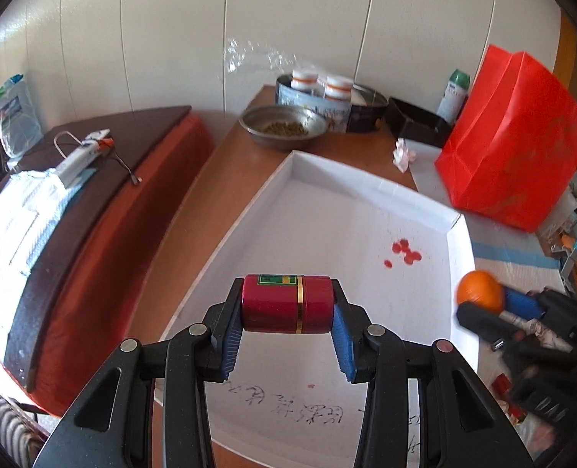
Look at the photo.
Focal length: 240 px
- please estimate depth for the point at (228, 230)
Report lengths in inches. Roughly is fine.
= 10
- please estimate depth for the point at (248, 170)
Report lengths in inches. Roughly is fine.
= 13
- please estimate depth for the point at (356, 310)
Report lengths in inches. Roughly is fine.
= 4
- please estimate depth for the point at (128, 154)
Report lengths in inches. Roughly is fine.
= 18
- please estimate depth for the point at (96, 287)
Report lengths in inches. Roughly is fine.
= 12
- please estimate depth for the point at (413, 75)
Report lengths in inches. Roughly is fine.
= 20
